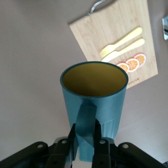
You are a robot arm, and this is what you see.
### What distance is the surface at (162,131) from the camera at?
1. 84.9cm
2. 46.1cm
1

### For this image, is the camera closer to the surface at (64,146) or not, when compared with the surface at (72,28)?
1. Yes
2. No
1

### Please compute the straight-line distance between the surface at (135,141) and the surface at (77,103).
1. 142.2cm
2. 87.8cm
3. 230.4cm
2

